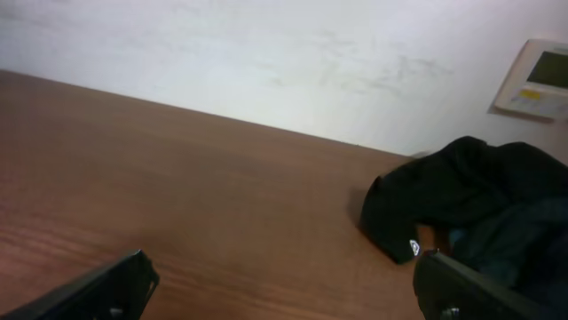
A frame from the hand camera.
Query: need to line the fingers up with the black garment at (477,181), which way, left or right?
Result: I'd say right.
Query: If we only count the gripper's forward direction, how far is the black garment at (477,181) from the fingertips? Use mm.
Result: Still 281 mm.
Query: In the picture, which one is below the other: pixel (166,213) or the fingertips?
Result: In the picture, the fingertips are below pixel (166,213).
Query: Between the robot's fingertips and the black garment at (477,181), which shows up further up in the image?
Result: In the image, the black garment at (477,181) appears further up.
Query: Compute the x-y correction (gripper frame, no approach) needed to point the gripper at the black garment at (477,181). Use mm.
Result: The gripper should go 273 mm right and 123 mm down.
